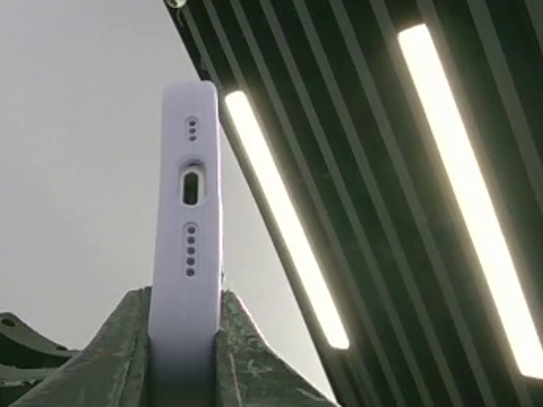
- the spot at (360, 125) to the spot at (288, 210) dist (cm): 61
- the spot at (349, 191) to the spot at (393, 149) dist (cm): 32
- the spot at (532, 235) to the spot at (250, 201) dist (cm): 145
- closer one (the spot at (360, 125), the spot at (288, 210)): spot at (360, 125)
